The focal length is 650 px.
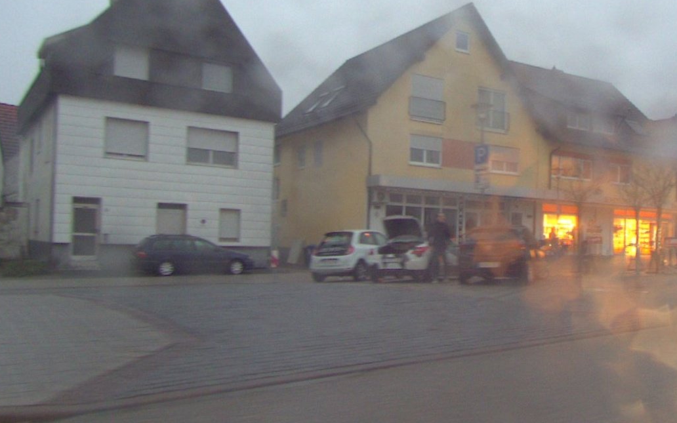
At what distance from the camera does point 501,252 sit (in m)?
14.9

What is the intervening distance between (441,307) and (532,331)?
1884 millimetres

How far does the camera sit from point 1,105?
4666 cm

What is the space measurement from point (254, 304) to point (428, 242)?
7.86 metres

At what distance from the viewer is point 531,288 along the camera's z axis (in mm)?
12304

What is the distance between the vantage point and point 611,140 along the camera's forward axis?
37126mm

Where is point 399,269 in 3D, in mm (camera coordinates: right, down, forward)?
(1602, 1459, 16676)

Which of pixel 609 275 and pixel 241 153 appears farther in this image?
pixel 241 153

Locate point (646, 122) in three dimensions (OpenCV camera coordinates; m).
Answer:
(20.71, -5.72, 41.65)

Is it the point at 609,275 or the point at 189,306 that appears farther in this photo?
the point at 609,275

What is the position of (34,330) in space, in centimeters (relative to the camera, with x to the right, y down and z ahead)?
(-327, 125, 737)

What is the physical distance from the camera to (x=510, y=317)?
29.0ft

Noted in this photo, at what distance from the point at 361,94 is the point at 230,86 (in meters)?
5.81

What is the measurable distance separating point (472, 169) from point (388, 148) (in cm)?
1007

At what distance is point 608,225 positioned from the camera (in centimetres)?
3751

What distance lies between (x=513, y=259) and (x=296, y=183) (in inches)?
906

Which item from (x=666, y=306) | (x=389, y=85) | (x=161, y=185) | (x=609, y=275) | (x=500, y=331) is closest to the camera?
(x=500, y=331)

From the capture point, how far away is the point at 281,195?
37892 mm

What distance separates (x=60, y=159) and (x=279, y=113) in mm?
8922

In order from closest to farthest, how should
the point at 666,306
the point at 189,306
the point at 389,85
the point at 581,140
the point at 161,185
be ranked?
1. the point at 189,306
2. the point at 666,306
3. the point at 161,185
4. the point at 389,85
5. the point at 581,140

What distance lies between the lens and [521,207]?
34367 millimetres

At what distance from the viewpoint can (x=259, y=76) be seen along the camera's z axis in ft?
95.0

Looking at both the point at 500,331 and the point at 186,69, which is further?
the point at 186,69
